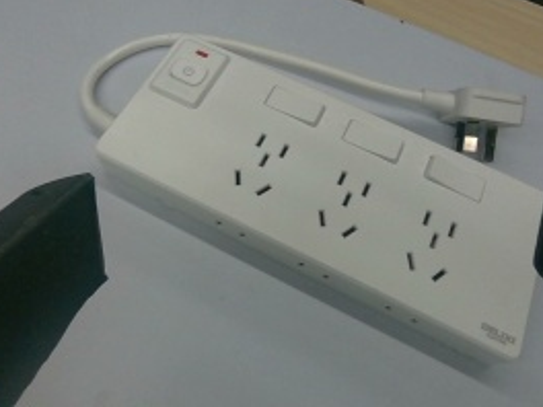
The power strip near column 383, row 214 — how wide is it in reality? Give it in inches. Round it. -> 3 inches or so.
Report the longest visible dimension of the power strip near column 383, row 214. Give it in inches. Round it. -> I'd put the power strip near column 383, row 214 at 8 inches.
